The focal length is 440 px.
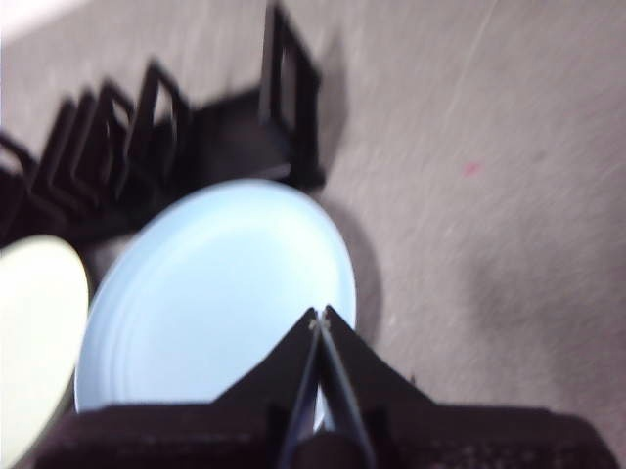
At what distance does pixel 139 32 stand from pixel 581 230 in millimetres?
552

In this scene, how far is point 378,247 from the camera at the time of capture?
0.279 meters

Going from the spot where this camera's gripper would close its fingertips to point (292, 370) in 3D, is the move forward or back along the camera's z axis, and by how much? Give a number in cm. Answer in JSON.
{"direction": "back", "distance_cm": 3.2}

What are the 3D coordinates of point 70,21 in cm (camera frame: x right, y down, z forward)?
(-38.3, -32.4, 67.6)

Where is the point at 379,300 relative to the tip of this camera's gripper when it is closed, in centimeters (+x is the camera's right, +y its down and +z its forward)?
(3.4, 1.1, 13.9)

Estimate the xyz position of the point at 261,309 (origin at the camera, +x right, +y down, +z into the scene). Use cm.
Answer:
(-3.9, 5.1, 29.3)

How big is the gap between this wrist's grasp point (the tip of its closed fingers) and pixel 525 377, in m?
0.139

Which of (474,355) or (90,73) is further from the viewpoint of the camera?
(90,73)

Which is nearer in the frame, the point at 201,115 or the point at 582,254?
the point at 582,254

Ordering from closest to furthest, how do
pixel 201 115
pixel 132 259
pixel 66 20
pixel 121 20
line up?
pixel 132 259, pixel 201 115, pixel 121 20, pixel 66 20

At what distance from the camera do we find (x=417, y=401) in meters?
0.079

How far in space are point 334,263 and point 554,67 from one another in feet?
0.617

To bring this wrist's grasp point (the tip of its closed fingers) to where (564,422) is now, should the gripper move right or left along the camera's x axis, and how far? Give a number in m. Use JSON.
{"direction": "right", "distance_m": 0.030}

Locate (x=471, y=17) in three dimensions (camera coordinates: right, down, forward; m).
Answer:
(0.114, -0.163, 0.333)

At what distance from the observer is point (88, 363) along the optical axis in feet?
0.986

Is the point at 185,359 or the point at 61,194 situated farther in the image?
the point at 61,194

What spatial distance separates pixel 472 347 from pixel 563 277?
5.8cm

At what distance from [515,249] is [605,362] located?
0.068 metres

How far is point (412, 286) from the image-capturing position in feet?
0.843

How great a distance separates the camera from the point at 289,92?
0.314 meters

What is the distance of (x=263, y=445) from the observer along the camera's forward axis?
5.3cm

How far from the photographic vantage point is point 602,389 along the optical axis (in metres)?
0.199

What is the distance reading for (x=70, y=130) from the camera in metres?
0.351

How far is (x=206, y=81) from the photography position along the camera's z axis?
44.3 centimetres

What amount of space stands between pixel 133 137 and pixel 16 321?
217 millimetres

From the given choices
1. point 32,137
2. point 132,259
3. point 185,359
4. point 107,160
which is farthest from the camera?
point 32,137

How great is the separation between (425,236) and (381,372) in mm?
186
